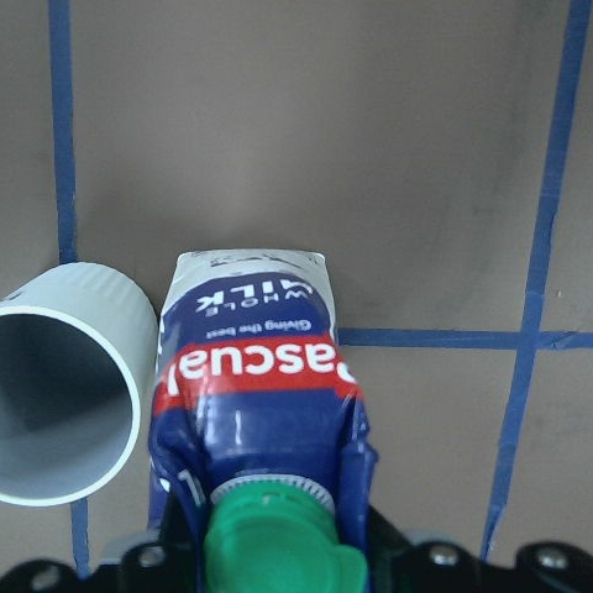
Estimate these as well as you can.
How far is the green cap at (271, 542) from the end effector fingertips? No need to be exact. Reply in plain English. The green cap at (271, 542) is located 36 mm from the end effector's fingertips.
